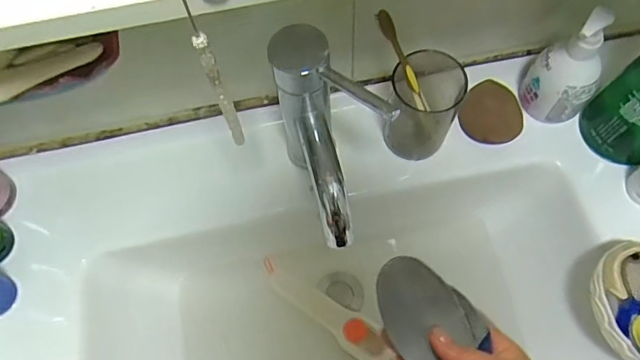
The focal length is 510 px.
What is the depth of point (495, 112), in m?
0.552
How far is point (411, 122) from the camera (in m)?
0.491
